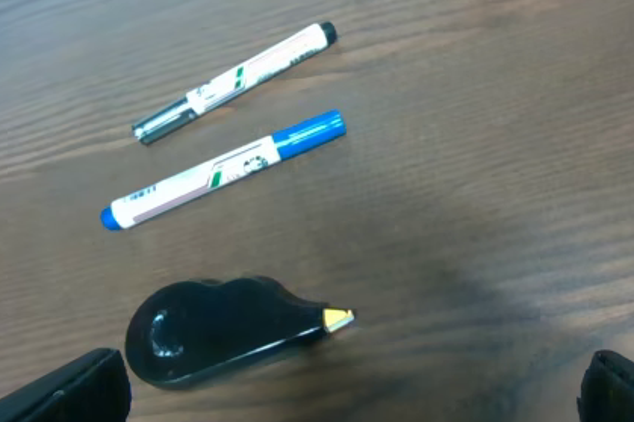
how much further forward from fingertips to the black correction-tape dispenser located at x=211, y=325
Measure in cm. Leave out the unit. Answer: 9.0
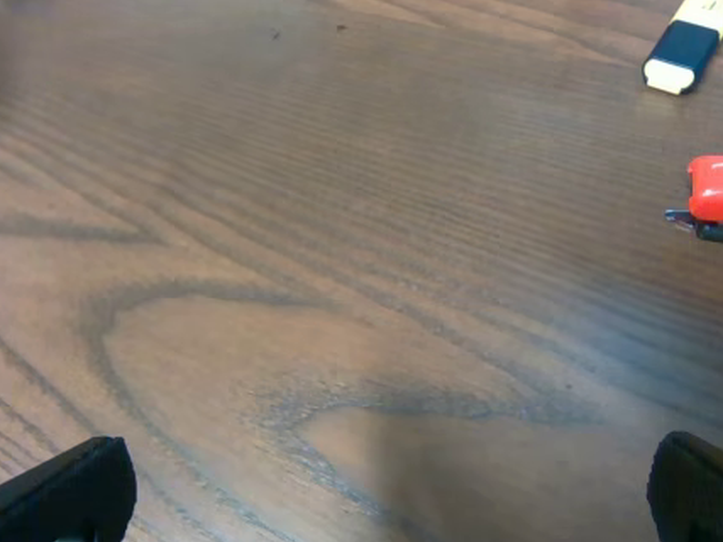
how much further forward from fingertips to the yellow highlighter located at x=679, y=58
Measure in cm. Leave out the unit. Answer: 19.7
